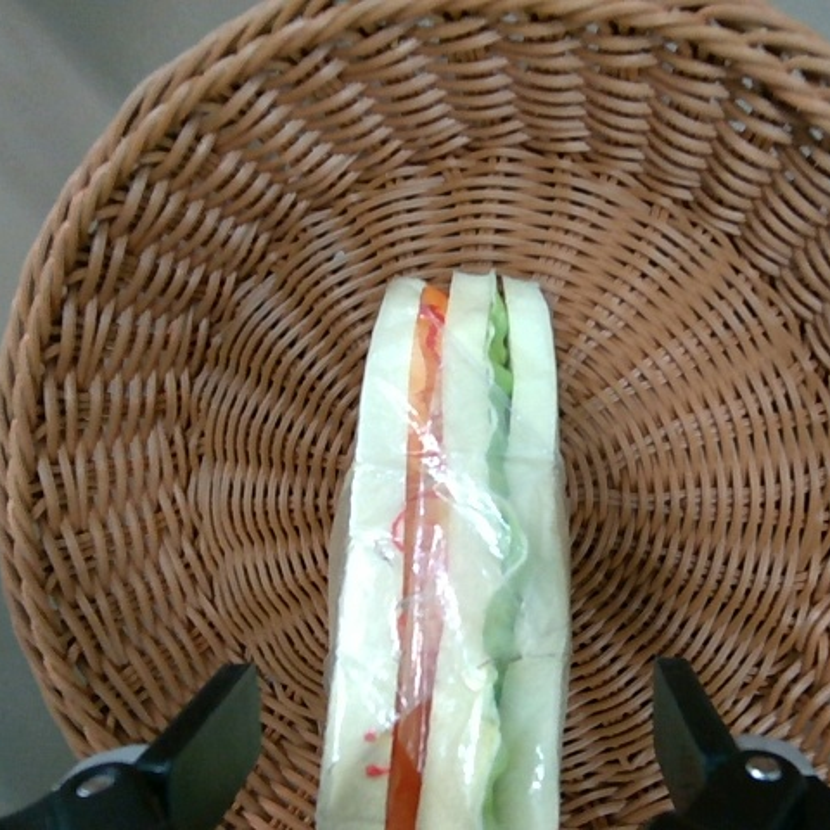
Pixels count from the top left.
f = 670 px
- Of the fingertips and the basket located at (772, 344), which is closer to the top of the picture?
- The basket located at (772, 344) is closer to the top edge than the fingertips.
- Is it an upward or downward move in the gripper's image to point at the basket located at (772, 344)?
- Head up to aim at the basket located at (772, 344).
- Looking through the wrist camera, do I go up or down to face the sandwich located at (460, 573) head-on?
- I'd say up.
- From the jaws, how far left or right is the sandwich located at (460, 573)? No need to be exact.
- Should be 3 mm to the right.
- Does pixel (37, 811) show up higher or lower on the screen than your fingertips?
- In the photo, pixel (37, 811) appears lower than the fingertips.
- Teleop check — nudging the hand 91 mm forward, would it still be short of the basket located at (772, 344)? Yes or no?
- No.
